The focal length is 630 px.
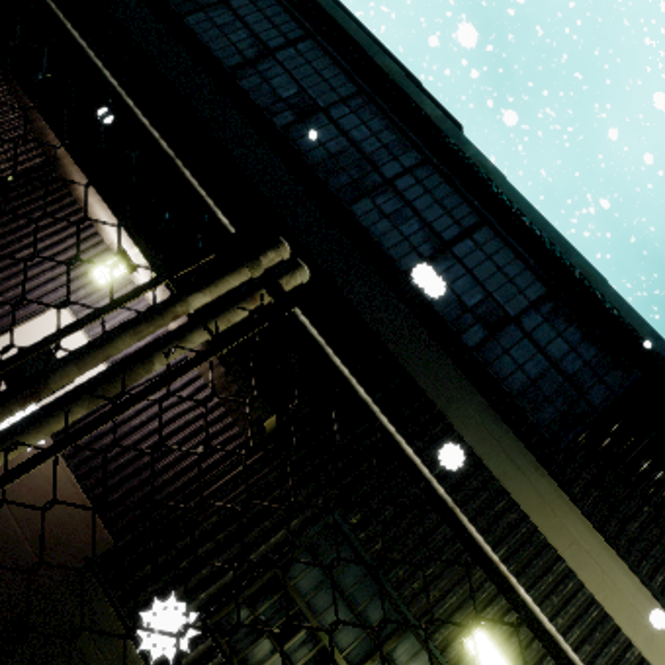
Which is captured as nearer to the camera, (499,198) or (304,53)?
(499,198)

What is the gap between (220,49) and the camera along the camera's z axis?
8806 mm

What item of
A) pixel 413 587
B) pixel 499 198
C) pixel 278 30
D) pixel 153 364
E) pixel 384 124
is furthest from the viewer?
pixel 278 30

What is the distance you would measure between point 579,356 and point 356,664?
407cm

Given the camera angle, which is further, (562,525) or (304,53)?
(304,53)

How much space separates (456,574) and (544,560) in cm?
92

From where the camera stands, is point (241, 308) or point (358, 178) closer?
point (241, 308)

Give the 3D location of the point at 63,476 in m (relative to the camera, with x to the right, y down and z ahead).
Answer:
(-3.22, 1.71, 8.32)

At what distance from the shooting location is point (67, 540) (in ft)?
26.4

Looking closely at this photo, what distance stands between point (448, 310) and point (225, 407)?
3199mm

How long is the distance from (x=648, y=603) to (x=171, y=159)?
6.50 metres

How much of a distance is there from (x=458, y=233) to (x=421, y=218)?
0.52 meters

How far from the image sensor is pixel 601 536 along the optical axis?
6310mm

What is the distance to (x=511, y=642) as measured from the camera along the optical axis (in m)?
5.91

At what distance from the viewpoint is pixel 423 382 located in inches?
271

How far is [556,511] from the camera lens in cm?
639

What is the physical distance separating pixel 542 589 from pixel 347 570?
192 cm

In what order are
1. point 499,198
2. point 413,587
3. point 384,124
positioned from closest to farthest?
point 413,587 → point 499,198 → point 384,124

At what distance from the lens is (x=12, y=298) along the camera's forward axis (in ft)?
30.2

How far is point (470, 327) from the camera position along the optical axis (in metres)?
7.32

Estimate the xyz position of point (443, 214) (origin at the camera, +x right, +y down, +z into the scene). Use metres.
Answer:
(1.47, -1.57, 7.94)

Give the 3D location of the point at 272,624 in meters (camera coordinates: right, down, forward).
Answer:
(-0.49, 2.65, 6.05)

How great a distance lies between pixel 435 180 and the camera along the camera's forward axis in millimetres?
8146
